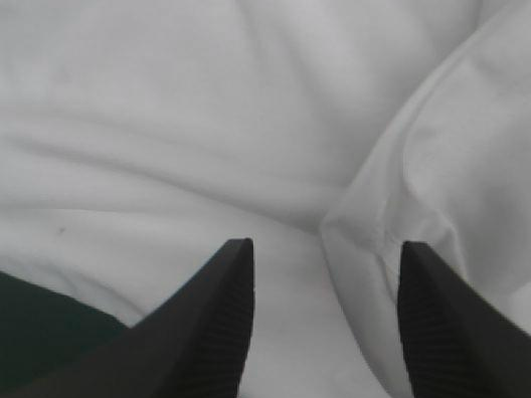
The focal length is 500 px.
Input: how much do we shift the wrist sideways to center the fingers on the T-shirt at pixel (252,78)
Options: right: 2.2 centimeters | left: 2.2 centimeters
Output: left: 2.2 centimeters
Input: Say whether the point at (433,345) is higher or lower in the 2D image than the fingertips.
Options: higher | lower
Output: lower
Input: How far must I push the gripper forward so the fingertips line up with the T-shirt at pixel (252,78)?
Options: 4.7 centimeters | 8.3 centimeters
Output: 4.7 centimeters
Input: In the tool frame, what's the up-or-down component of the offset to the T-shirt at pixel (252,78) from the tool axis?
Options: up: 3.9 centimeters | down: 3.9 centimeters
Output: up: 3.9 centimeters
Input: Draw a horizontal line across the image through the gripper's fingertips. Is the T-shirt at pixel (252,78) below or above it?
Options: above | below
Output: above
